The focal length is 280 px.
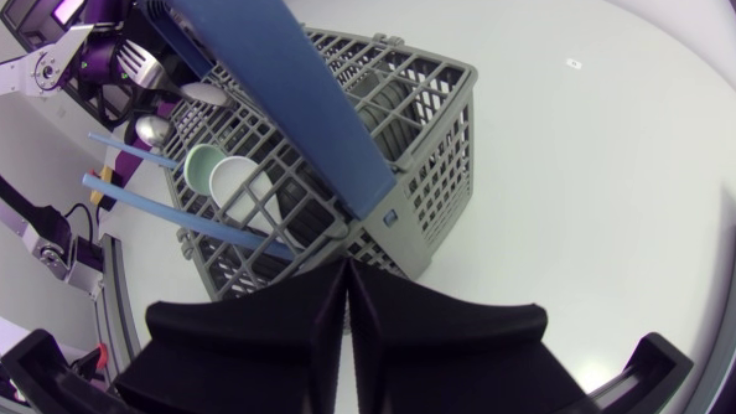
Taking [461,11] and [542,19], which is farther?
[461,11]

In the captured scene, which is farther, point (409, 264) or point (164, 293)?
point (164, 293)

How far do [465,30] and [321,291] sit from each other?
37.0 cm

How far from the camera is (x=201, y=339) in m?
0.037

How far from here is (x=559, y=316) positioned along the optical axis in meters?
0.147

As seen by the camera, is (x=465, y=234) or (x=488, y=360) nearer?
(x=488, y=360)

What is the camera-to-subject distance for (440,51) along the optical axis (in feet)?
0.967

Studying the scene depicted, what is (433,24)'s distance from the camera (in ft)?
1.075

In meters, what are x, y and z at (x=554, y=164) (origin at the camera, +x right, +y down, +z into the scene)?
(0.153, -0.032, 0.193)

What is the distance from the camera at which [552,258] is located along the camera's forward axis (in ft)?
0.544

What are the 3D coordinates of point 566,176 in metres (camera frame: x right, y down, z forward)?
(0.160, -0.021, 0.184)

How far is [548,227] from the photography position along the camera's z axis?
17.6 cm

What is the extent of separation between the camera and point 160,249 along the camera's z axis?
0.310 meters

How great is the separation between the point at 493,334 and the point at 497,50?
33.1 cm

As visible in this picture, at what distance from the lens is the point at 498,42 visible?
0.272 meters

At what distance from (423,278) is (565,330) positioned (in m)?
0.112

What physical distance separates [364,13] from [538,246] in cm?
45.1
